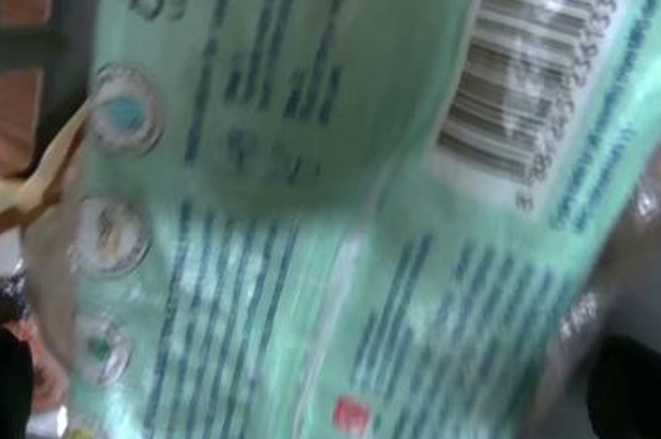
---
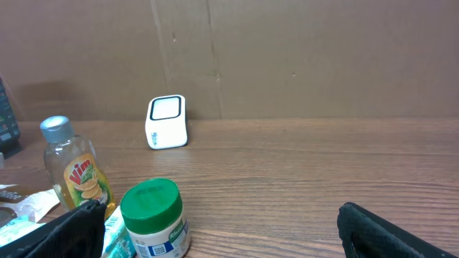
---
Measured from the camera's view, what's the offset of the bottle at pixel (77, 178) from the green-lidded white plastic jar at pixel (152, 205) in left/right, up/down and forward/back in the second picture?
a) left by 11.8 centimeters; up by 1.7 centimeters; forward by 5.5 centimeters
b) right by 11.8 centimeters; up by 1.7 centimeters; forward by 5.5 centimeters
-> a
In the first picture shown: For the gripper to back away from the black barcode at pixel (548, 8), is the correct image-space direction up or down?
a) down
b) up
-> a
